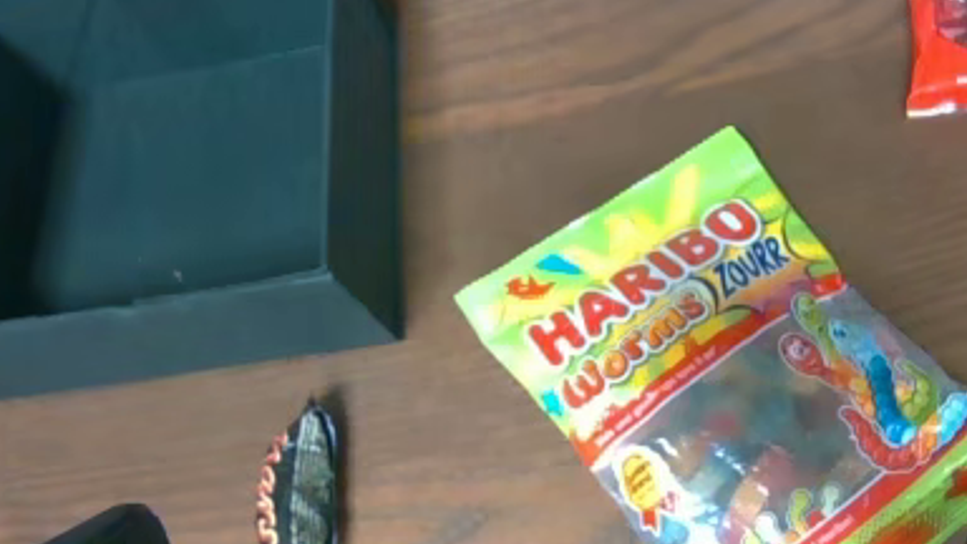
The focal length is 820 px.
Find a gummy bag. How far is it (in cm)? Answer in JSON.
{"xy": [789, 449], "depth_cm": 29.3}
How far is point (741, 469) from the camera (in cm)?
29.3
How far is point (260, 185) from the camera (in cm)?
41.0
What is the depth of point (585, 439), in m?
0.312
